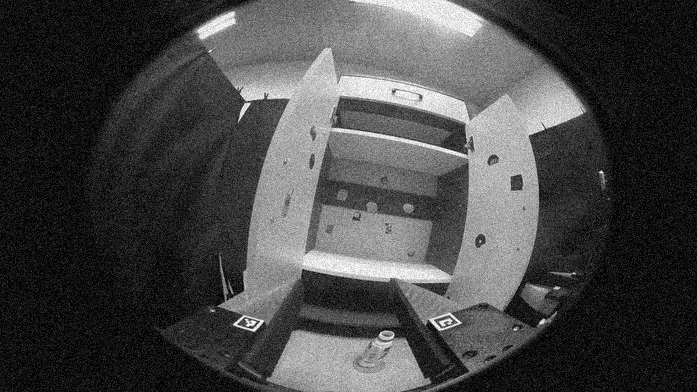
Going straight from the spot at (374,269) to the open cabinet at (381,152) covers 46.2 cm.
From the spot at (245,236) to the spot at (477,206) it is 111.9 cm.
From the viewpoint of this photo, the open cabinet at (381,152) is 61.3 cm away.
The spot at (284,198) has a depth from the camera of 27.2 cm.
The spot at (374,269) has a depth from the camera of 51.0 cm.
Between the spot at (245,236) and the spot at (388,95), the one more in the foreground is the spot at (388,95).
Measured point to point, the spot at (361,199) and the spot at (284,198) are 49.1 cm apart.
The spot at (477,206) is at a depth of 40.1 cm.
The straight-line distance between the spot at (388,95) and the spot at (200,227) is 111.4 cm.
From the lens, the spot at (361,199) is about 73.5 cm away.
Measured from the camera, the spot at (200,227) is 66.5 cm away.
